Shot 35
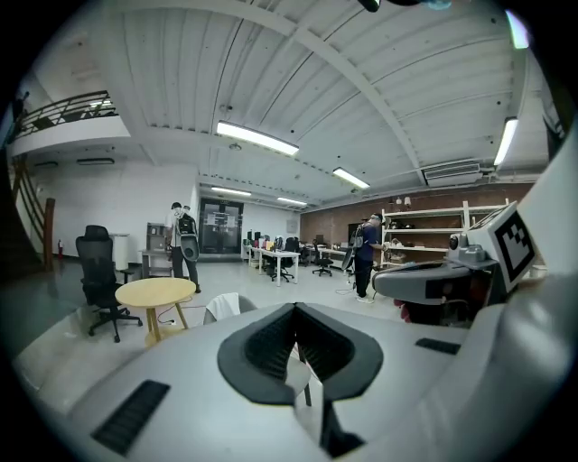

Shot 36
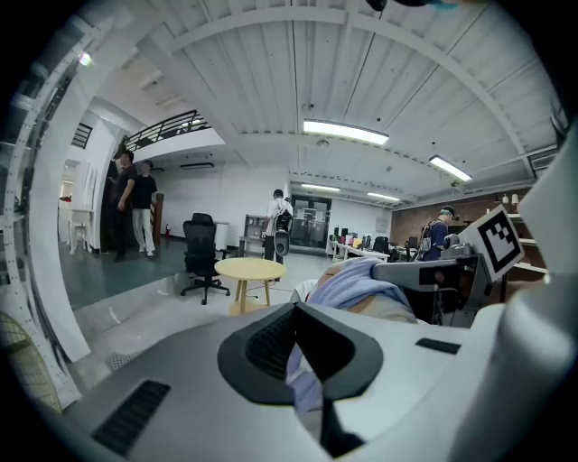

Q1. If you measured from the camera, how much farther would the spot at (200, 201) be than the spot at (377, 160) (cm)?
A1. About 109 cm

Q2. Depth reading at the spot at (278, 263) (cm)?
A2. About 129 cm

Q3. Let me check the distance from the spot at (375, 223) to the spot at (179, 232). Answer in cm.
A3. About 702 cm

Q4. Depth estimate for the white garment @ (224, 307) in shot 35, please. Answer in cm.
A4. About 64 cm

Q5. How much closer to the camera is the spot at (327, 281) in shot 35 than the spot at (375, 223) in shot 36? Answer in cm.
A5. 138 cm

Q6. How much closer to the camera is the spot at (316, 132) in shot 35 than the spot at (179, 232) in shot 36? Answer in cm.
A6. 179 cm

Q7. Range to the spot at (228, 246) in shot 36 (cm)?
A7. About 360 cm

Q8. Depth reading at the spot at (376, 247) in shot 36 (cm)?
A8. About 318 cm

